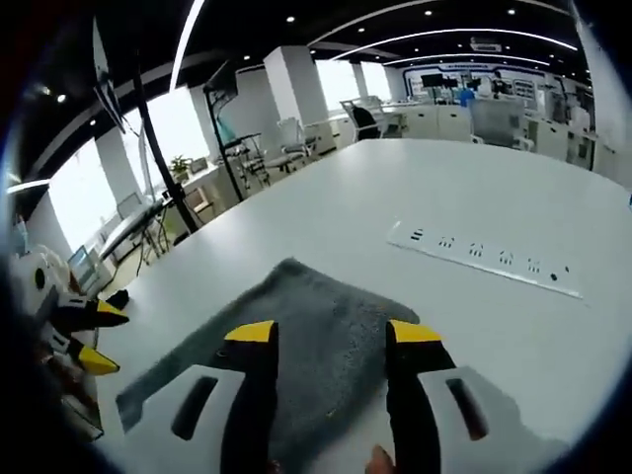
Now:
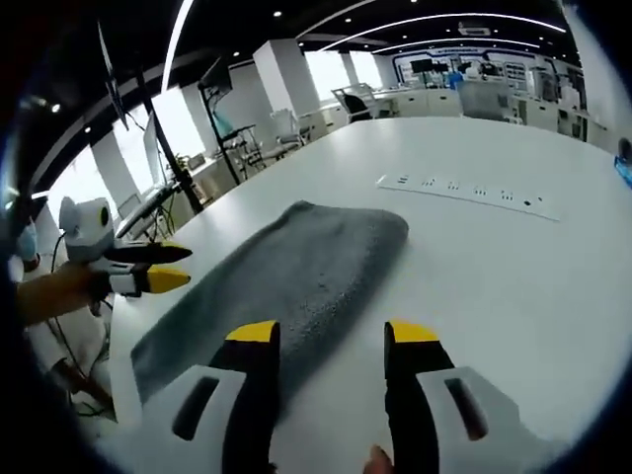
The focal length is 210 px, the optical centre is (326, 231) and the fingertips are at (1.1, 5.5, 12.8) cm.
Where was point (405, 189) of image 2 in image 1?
[419, 249]
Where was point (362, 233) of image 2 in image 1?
[364, 324]
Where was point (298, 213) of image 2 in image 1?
[288, 277]
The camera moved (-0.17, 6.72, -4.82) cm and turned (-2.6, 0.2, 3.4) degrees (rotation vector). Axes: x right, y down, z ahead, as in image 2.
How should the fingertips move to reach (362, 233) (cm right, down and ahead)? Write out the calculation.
Match in image 1: (364, 324)
Lens distortion: too large to triangulate
Estimated depth: about 20.9 cm
Right of the camera = (x - centre x) * depth / focal length = (362 - 326) * 20.9 / 210 = 3.6 cm
Down from the camera = (y - centre y) * depth / focal length = (233 - 231) * 20.9 / 210 = 0.2 cm
Offset = (right, down, depth) - fingertips = (3.6, 0.2, 20.9) - (1.1, 5.5, 12.8) = (2.5, -5.3, 8.1) cm
Between the fingers? no
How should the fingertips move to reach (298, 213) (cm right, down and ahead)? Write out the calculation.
Match in image 1: (288, 277)
Lens distortion: small
Corrected for the turn = (288, 277) rotated by (2.6, -0.2, -3.4) degrees = (290, 269)
Parallax in y = 269 - 213 = 56 px
Pixels from centre = 269 - 231 = 38 px
Depth = (focal length * move down - pixels from centre * move ahead) / parallax = (210 * 6.72 - 38 * (-4.82)) / 56 = (1411.2 - (-183.16)) / 56 = 1594.36 / 56 = 28.5 cm
Right of the camera = (x - centre x) * depth / focal length = (298 - 326) * 28.5 / 210 = -3.8 cm
Down from the camera = (y - centre y) * depth / focal length = (213 - 231) * 28.5 / 210 = -2.4 cm
Offset = (right, down, depth) - fingertips = (-3.8, -2.4, 28.5) - (1.1, 5.5, 12.8) = (-4.9, -7.9, 15.7) cm
Between the fingers? no
